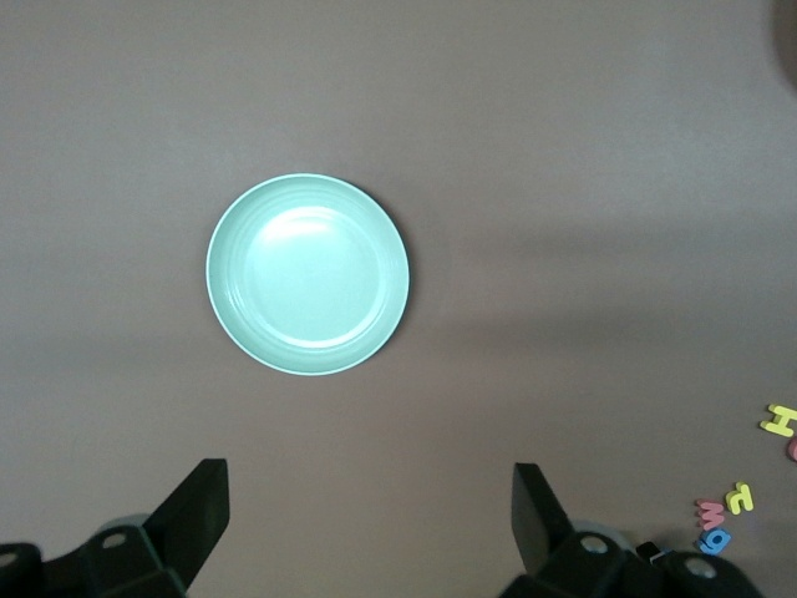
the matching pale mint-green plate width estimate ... 197 millimetres.
